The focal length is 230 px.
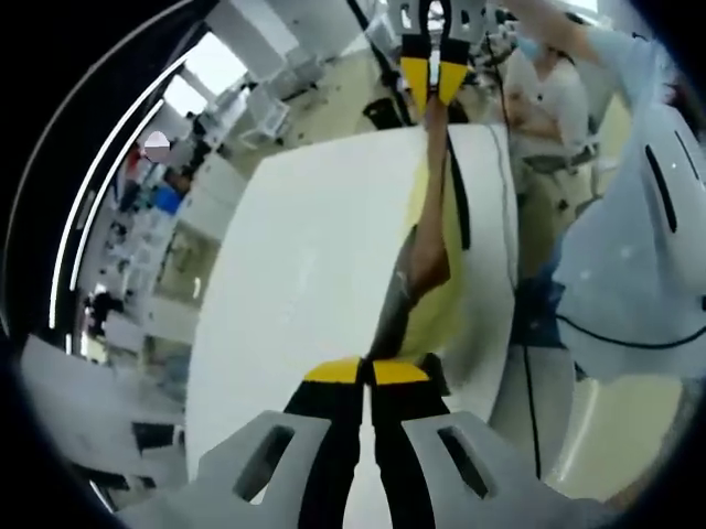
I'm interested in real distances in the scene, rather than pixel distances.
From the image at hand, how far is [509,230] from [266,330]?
76.4cm

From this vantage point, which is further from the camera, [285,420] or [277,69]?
[277,69]

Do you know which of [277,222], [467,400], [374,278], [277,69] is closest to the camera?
[467,400]

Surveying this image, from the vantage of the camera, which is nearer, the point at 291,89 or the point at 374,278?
the point at 374,278

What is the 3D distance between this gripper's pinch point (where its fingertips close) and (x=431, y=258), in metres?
0.063

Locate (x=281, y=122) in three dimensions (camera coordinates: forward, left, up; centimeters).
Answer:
(200.6, 83.8, 139.2)

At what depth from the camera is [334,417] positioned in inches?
2.45

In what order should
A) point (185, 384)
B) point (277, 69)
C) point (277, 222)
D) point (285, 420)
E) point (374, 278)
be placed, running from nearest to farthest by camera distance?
1. point (285, 420)
2. point (374, 278)
3. point (277, 222)
4. point (185, 384)
5. point (277, 69)

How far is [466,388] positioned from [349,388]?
1.521 feet

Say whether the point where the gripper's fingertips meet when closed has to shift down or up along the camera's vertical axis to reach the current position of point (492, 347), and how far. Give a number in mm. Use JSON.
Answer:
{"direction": "down", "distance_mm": 141}

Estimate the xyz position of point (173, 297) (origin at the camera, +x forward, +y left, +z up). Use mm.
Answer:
(1914, 2082, -424)

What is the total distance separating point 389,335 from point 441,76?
18.0 centimetres

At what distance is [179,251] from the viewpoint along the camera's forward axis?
3.012 meters

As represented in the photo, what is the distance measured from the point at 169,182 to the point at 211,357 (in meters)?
1.977

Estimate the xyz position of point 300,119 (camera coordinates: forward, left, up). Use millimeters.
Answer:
(2800, 888, 1961)

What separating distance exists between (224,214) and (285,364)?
211.4 cm

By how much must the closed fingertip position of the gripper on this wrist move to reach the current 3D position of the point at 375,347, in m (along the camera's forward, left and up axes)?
(-0.009, -0.009, 0.004)

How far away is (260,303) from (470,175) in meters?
0.781

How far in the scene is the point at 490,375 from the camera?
1.313 ft

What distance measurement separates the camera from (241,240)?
93.1cm

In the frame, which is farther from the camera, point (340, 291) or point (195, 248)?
point (195, 248)

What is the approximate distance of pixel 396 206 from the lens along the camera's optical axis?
2.153 ft

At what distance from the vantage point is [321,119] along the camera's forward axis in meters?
2.537

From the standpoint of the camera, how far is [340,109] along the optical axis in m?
2.462

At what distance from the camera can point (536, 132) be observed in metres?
0.691

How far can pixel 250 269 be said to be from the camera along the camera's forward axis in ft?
2.719

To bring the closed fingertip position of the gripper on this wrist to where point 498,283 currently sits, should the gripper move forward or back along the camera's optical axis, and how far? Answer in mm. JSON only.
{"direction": "forward", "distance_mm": 340}
